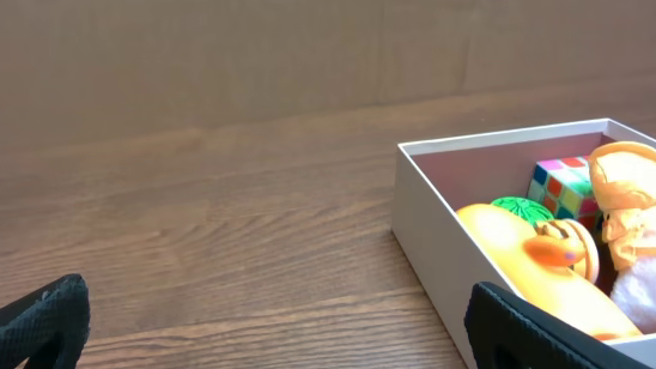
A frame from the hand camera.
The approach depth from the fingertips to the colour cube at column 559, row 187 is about 20.7cm.
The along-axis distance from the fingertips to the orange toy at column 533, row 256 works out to 11.7cm.
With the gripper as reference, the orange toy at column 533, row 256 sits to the right.
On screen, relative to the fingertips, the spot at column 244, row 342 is lower.
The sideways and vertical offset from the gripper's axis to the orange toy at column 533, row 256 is 15.7cm to the right and 8.8cm down.
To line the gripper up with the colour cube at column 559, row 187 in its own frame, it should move 23.3cm to the right and 9.2cm down.
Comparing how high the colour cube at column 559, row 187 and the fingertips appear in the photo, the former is higher.
